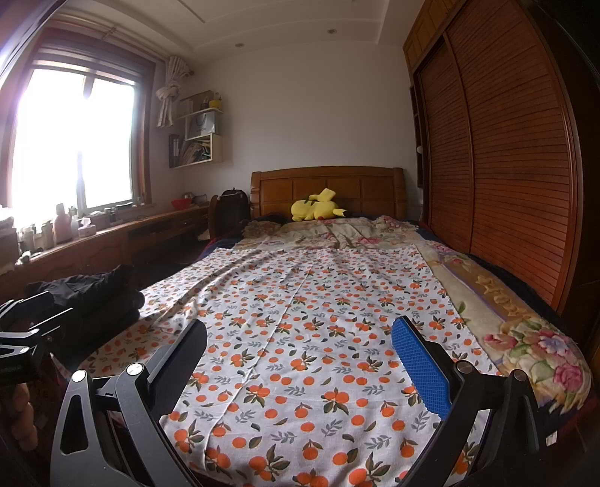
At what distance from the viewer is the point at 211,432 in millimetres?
262

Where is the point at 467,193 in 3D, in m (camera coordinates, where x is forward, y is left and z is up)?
(1.010, -0.933, 0.344)

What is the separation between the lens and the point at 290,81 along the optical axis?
1.912 m

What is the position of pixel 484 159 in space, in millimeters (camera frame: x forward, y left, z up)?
(775, -891, 459)

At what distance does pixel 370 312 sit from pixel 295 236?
45.24 inches

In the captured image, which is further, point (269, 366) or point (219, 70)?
point (219, 70)

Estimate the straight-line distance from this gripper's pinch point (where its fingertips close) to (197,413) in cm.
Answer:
34.0

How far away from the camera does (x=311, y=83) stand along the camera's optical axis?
74.57 inches

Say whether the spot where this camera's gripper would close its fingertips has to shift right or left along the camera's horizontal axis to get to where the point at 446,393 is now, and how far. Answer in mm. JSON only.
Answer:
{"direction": "right", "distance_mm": 51}

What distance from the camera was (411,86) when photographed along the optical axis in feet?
5.472

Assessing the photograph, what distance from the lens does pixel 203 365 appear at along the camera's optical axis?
0.439 metres

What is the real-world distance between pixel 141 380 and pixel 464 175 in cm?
146.4

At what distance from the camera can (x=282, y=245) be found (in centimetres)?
149.0

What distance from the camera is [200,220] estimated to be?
2066 millimetres

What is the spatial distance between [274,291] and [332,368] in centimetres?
44.5

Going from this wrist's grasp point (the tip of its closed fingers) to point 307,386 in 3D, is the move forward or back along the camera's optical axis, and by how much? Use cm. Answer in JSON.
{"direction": "forward", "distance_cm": 24.6}

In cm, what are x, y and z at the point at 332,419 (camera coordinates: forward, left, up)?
(29.4, -5.1, -25.9)

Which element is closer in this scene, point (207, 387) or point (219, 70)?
point (207, 387)

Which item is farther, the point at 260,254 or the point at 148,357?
the point at 260,254

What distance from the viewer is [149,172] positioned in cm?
179.7

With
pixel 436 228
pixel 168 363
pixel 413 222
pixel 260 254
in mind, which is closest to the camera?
pixel 168 363

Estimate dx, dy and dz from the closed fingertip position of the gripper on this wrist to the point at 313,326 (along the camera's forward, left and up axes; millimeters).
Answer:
(464, -34, -155)

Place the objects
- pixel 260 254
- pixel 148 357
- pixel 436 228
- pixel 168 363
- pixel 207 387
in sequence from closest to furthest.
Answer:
1. pixel 168 363
2. pixel 207 387
3. pixel 148 357
4. pixel 260 254
5. pixel 436 228

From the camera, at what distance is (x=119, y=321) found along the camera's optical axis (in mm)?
508

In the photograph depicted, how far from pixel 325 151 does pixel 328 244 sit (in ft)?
3.823

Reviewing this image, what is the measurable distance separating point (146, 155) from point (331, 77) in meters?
1.997

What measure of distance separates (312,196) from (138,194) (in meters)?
1.687
